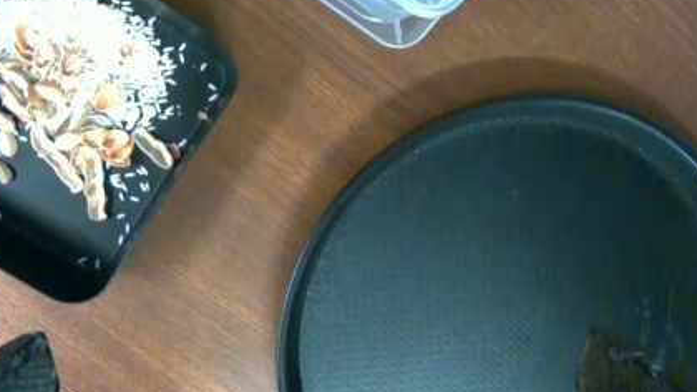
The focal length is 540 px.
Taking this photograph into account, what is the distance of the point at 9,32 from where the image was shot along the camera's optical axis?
0.321 m

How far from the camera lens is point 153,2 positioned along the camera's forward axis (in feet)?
1.073

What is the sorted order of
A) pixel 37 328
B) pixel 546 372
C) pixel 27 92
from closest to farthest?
pixel 27 92
pixel 37 328
pixel 546 372

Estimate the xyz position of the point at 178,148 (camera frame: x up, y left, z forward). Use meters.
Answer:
(0.031, 0.113, 0.350)

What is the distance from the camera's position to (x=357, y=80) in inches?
14.44

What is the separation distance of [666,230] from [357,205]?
238 millimetres

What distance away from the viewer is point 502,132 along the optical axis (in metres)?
0.385

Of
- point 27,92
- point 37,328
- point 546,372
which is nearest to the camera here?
point 27,92

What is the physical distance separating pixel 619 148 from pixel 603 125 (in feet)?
0.085

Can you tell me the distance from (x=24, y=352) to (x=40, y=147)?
29.3 centimetres

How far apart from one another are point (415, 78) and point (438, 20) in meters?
0.043

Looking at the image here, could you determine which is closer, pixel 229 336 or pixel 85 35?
pixel 85 35

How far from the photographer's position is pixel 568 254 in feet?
1.341

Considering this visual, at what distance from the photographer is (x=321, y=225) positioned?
0.364m

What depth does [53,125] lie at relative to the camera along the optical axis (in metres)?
0.331

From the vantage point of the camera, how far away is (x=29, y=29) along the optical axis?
0.322 m

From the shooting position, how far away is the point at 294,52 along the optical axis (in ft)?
1.171

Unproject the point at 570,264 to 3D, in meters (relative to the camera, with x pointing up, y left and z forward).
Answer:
(-0.051, -0.164, 0.410)

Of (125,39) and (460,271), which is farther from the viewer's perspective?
(460,271)

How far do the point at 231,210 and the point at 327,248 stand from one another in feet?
0.234

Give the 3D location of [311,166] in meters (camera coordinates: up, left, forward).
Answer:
(0.020, 0.026, 0.370)

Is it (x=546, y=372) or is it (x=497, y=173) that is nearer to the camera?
(x=497, y=173)

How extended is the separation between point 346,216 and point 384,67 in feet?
0.348
